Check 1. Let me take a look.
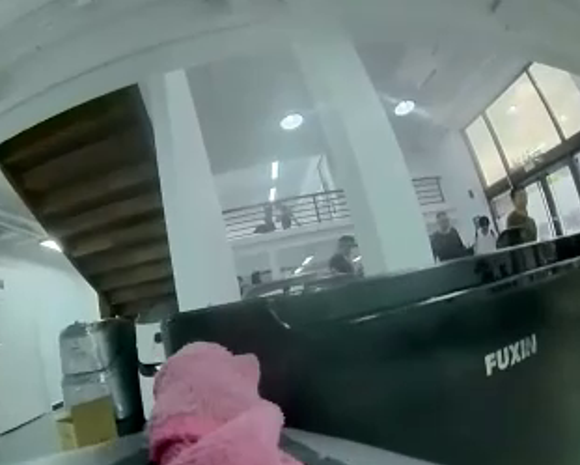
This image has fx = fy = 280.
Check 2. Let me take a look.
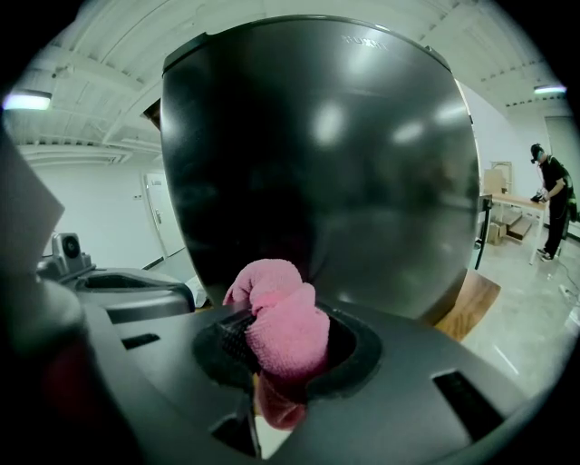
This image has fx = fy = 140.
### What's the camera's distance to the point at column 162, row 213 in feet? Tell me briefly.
I'd say 8.6 feet.

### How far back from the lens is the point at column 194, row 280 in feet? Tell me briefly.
It's about 1.5 feet away.

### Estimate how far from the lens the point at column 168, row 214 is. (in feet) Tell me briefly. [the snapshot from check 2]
The camera is 9.2 feet from the point at column 168, row 214.

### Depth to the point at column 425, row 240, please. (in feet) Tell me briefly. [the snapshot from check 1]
3.7 feet from the camera.

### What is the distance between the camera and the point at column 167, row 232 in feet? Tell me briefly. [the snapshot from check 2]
Estimated at 8.9 feet.

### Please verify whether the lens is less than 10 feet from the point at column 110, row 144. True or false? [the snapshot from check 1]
true

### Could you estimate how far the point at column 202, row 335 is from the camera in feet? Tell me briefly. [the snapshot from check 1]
Looks like 0.5 feet.

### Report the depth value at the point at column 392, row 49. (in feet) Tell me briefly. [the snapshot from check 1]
Estimated at 15.9 feet.

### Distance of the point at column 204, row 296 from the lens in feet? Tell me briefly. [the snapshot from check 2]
Roughly 1.3 feet from the viewpoint.

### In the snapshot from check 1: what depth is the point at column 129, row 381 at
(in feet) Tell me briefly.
Roughly 6.0 feet from the viewpoint.

